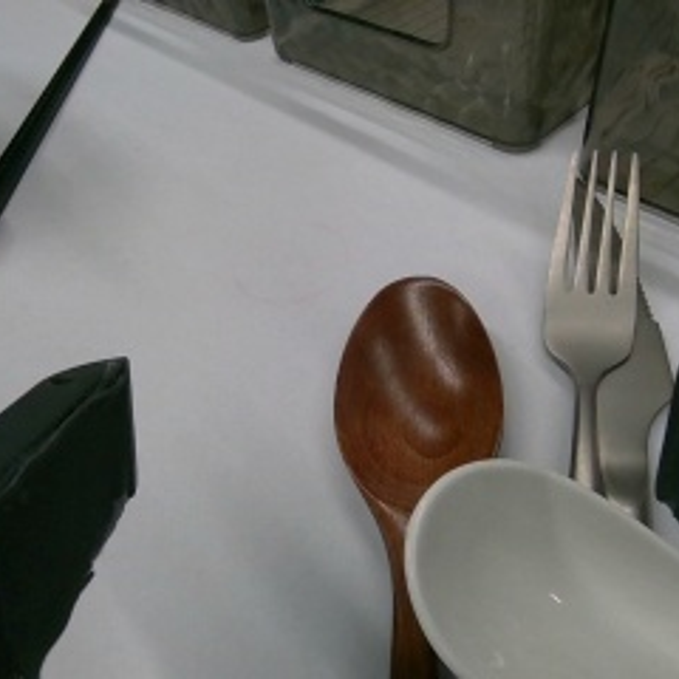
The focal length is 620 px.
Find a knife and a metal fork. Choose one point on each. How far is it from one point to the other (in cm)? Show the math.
Knife: at (635, 389), depth: about 15.2 cm
Metal fork: at (589, 304), depth: about 16.7 cm
Gap across the image: about 2.3 cm
Depth gap = 16.7 - 15.2 = 1.5 cm
Straight-line distance = sqrt(gap across the image^2 + depth gap^2) = sqrt(2.3^2 + 1.5^2) = 2.7 cm
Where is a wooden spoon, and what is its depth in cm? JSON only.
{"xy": [420, 403], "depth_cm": 14.6}
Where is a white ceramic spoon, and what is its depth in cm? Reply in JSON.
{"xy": [555, 595], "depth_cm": 11.1}
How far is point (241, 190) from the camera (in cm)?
23.4
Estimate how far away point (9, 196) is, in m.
0.252
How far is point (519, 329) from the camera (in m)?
0.173
